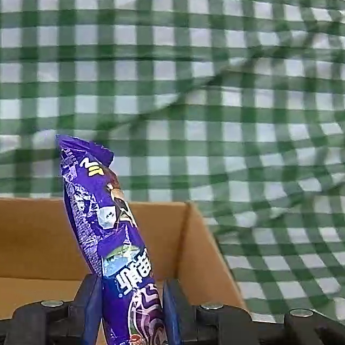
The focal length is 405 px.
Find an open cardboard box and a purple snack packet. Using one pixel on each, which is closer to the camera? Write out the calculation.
Open cardboard box: pixel (7, 240), depth ≈ 42.6 cm
Purple snack packet: pixel (117, 246), depth ≈ 14.9 cm
Compare the depths: 14.9 < 42.6
Closer: purple snack packet
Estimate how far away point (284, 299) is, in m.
0.479
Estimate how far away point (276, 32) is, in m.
0.635
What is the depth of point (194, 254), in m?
0.397
